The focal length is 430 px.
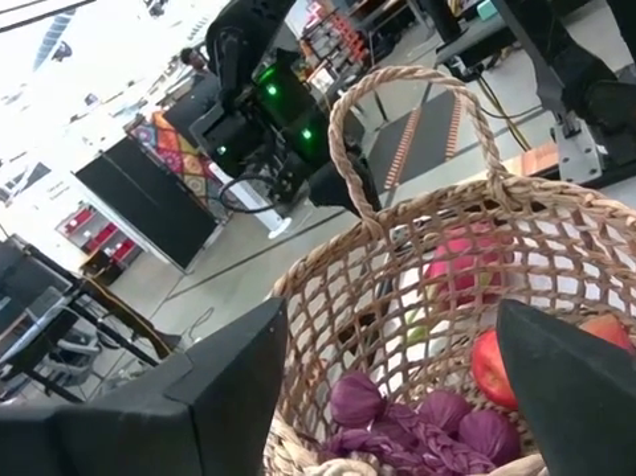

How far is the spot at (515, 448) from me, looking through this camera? Roughly 323 mm from the viewpoint.
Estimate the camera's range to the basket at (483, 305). It's about 430 mm away.
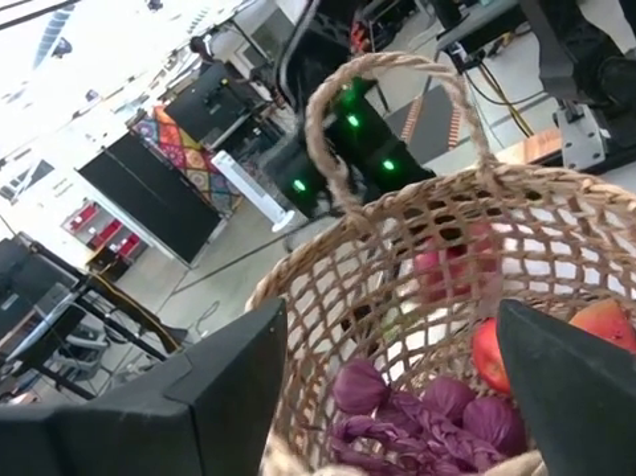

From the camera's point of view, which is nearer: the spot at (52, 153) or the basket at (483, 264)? It's the basket at (483, 264).
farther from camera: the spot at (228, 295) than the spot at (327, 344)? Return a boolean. True
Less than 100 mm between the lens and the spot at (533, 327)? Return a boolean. True
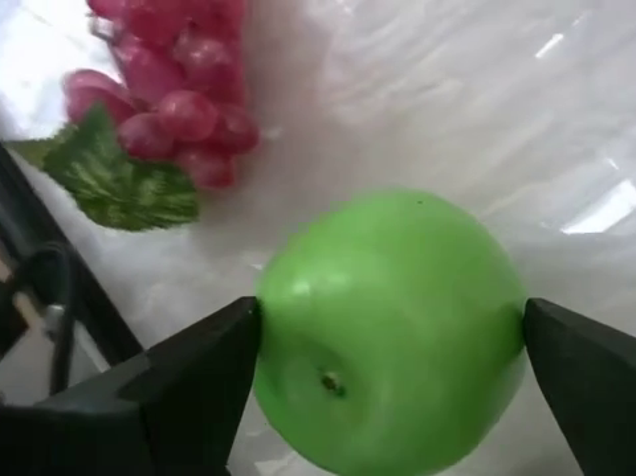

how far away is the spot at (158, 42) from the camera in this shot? Its depth is about 136 mm.
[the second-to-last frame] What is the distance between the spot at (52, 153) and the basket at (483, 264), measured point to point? They're about 5089 mm apart.
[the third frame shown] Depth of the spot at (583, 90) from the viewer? The camera is 135 mm from the spot at (583, 90).
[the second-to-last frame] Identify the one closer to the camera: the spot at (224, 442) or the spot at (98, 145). Should be the spot at (224, 442).
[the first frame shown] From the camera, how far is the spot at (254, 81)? Roughly 461 mm.
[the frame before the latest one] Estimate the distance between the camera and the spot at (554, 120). Around 634 mm.
